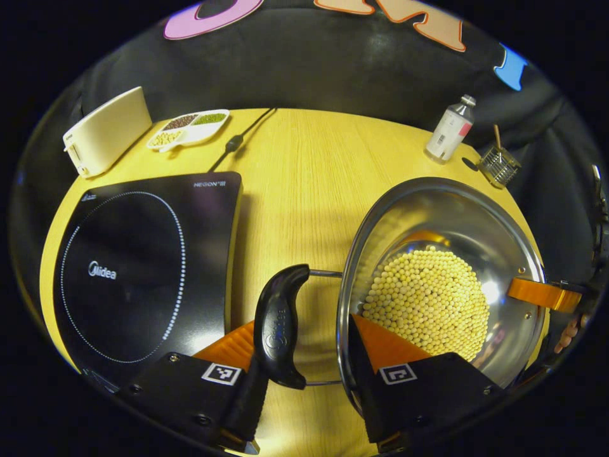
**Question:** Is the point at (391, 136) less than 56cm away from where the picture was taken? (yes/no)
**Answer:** Yes

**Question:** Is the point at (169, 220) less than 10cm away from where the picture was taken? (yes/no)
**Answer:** No

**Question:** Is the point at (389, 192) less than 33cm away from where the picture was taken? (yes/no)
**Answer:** Yes

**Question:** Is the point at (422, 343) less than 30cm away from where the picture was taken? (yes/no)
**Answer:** Yes

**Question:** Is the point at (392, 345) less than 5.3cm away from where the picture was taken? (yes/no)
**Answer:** No

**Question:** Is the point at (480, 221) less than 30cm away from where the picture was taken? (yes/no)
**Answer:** Yes

